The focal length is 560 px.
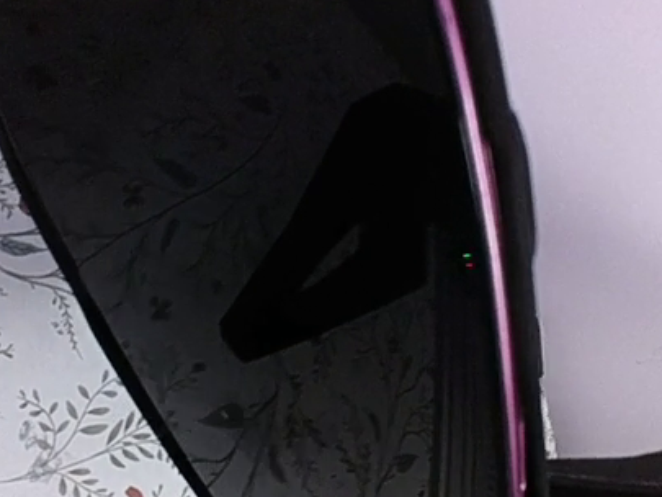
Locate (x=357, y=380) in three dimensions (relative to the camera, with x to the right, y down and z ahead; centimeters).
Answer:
(0.4, 1.9, 7.9)

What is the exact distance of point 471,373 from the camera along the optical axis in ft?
0.229

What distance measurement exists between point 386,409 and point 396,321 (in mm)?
17

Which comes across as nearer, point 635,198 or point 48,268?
point 48,268

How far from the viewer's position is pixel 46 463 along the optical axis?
0.623 ft

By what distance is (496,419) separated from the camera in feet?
0.238

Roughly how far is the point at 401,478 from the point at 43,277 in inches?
7.27

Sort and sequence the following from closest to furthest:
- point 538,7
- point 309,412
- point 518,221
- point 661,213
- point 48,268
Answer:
point 518,221
point 309,412
point 48,268
point 661,213
point 538,7

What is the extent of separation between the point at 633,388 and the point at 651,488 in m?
0.571

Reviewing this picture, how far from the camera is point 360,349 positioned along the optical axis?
0.249 ft

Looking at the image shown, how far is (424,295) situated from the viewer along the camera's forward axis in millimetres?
66

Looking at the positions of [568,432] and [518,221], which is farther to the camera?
[568,432]

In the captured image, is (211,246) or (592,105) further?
(592,105)

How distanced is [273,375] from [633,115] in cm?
59.6

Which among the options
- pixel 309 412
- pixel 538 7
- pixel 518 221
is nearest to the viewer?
pixel 518 221

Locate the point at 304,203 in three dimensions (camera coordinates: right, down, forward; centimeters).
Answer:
(-0.3, -0.5, 6.7)

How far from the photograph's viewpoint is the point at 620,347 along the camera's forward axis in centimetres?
58.4

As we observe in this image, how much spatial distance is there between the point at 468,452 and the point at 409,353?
0.020 meters

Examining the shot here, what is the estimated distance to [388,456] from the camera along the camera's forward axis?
85 millimetres

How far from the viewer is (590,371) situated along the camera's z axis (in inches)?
23.93

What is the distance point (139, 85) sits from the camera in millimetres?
65

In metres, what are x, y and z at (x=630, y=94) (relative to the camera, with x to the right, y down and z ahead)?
(0.331, -0.174, 0.543)
